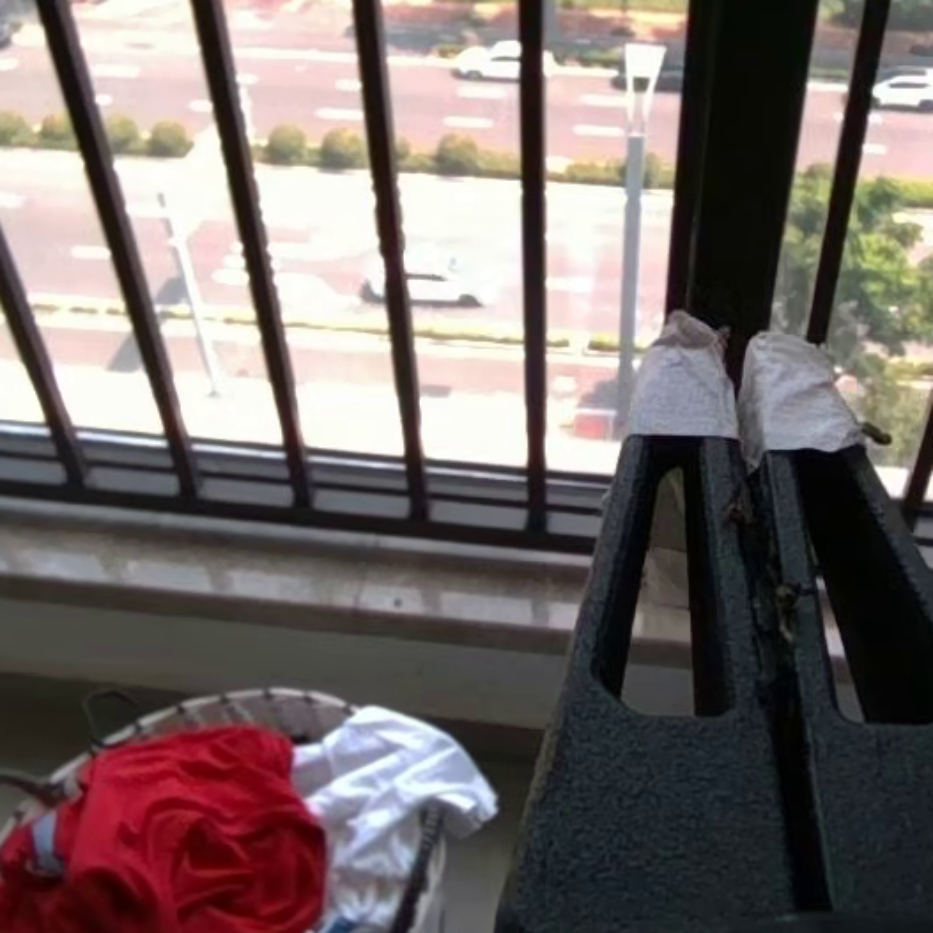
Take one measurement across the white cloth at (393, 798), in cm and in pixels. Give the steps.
Actual span ≈ 17.0 cm
Opposite edges: (390, 922), (396, 711)
Span in the image = √((396 − 390)² + (922 − 711)²) = 211 px
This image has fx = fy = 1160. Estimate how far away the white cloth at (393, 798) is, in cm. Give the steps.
Distance from the camera = focal length × actual span / span in the image = 1160 × 17.0 / 211 = 93.5 cm
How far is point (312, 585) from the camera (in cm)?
120.4
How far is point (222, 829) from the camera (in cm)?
89.3
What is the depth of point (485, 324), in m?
1.106
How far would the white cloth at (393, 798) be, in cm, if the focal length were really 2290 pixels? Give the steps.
Distance from the camera = focal length × actual span / span in the image = 2290 × 17.0 / 211 = 184.5 cm
